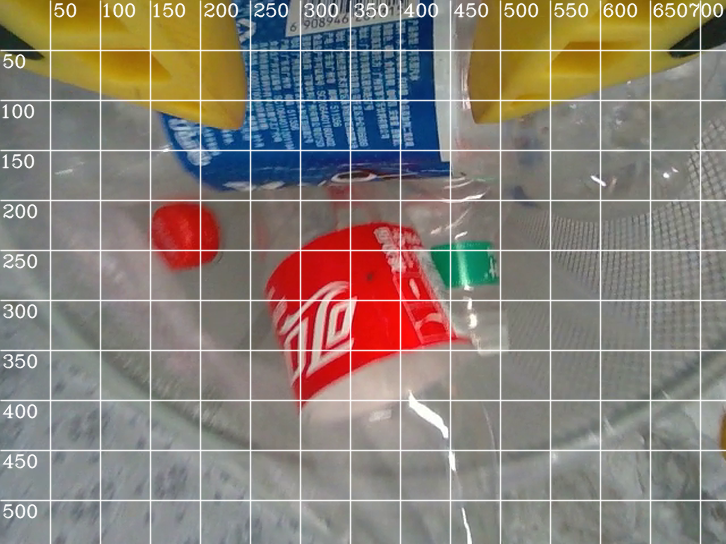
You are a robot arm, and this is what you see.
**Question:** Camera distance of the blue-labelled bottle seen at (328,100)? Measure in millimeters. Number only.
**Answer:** 112

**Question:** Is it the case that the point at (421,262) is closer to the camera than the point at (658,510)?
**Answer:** yes

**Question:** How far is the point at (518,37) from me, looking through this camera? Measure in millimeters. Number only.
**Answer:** 67

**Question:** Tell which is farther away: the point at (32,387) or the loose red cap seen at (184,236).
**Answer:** point at (32,387)

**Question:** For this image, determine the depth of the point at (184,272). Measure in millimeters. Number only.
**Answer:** 195

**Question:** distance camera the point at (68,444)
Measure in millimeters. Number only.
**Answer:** 482

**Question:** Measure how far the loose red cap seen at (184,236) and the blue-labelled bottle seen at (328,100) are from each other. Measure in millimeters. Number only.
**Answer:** 107

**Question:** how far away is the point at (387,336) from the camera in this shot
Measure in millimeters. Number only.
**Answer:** 127

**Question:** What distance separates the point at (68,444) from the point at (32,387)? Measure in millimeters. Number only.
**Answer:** 81

